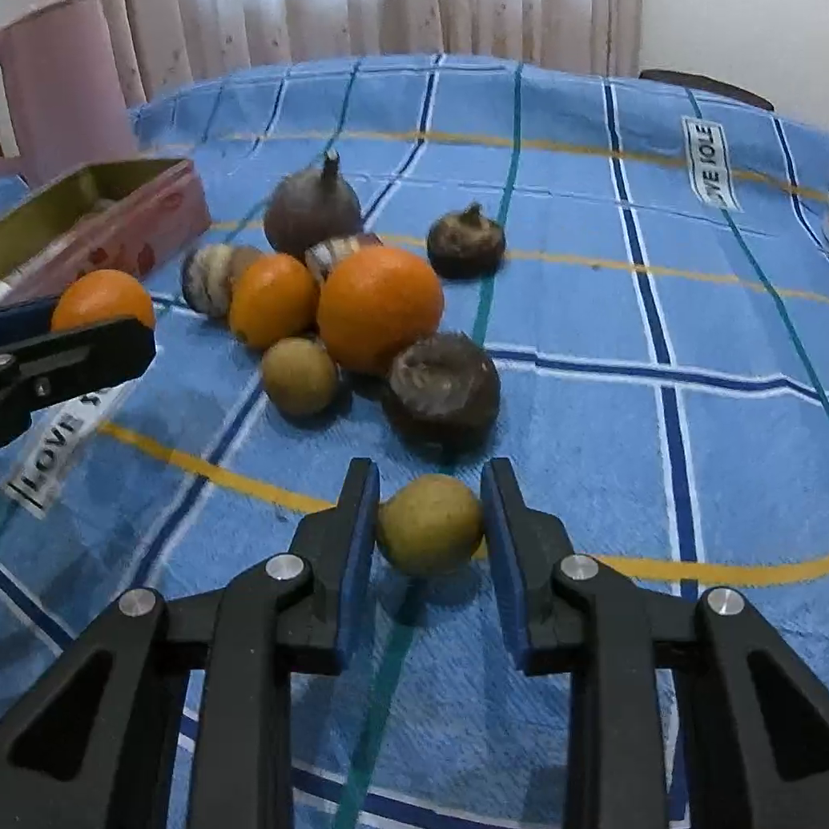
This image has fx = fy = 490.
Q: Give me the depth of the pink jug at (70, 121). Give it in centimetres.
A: The camera is 36.4 cm from the pink jug at (70, 121).
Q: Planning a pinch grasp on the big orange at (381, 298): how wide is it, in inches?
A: Something like 1.8 in.
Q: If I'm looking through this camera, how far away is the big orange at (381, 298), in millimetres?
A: I'd estimate 161 mm.
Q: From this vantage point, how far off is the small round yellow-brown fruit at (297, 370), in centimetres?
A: I'd say 15.9 cm.
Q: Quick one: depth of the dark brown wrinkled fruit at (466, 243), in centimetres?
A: Its depth is about 22.4 cm.
